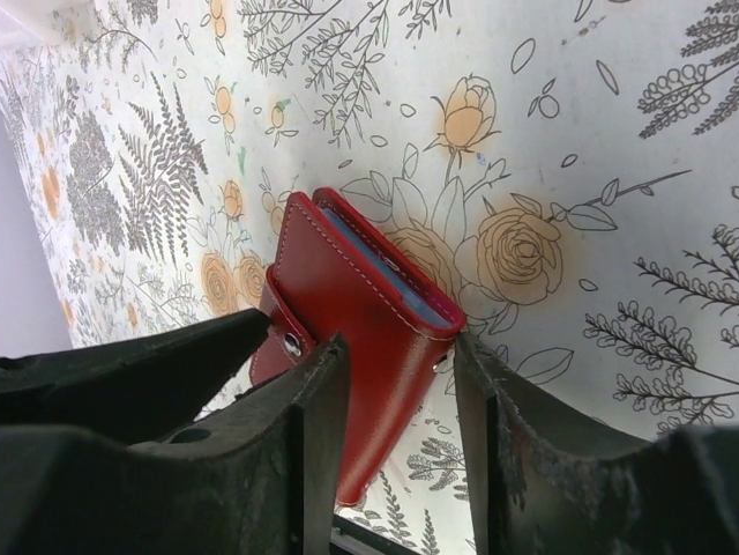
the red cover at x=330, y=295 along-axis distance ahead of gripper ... 0.9 inches
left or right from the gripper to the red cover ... left
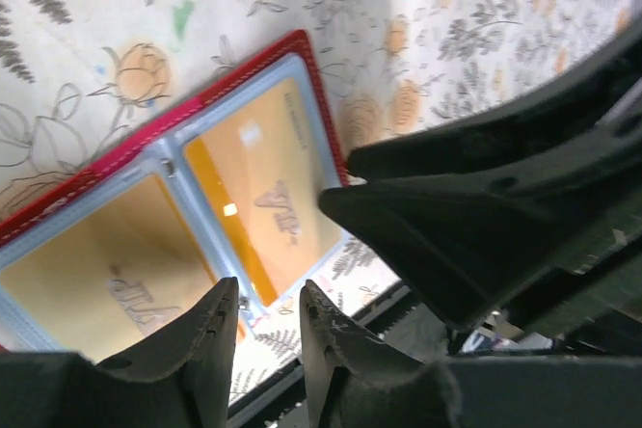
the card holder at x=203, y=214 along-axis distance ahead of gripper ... 0.9 inches
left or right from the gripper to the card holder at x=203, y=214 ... left
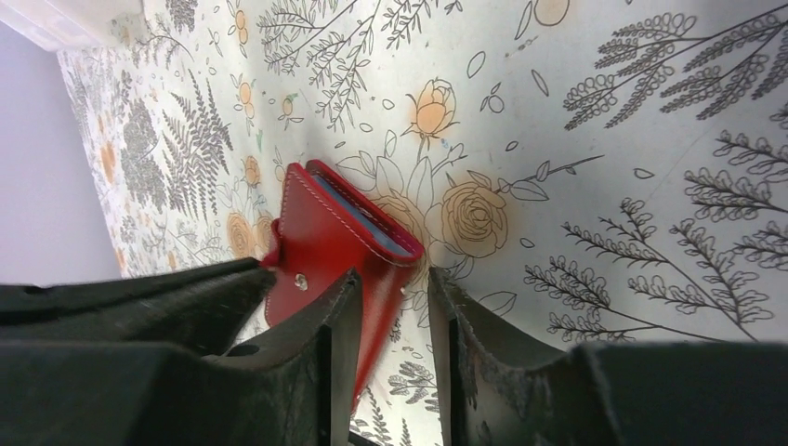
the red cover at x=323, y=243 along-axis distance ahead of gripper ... 0.9 inches
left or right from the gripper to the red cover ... left
